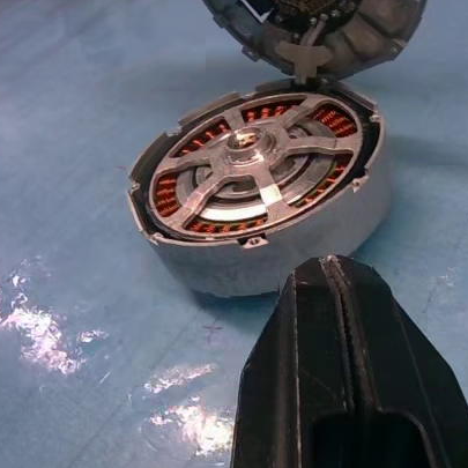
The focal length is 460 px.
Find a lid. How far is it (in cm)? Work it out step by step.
Position in the image: (332, 9)
Edges: (213, 12), (421, 12)
Apparent size = 421 - 213 = 208 px
True size: about 8.0 cm
Depth = focal length * true size / apparent size = 460 * 8.0 / 208 = 17.7 cm
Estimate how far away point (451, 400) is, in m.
0.063
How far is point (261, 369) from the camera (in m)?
0.069
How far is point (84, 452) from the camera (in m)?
0.138
